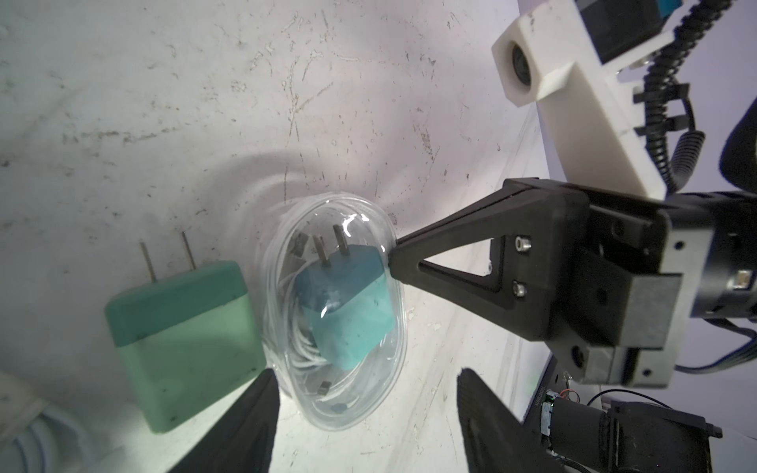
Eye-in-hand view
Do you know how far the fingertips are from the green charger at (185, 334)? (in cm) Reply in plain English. The Euclidean distance from the gripper fingertips to the green charger at (185, 334) is 6.7 cm.
